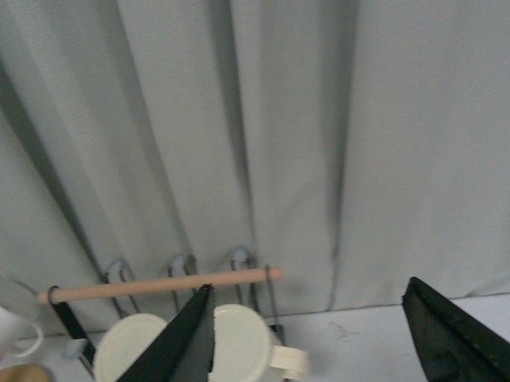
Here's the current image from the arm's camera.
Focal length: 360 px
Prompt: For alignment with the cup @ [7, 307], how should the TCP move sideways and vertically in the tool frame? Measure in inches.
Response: left: 11.1 inches, down: 8.3 inches

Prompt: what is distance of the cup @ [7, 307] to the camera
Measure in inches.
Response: 14.8 inches

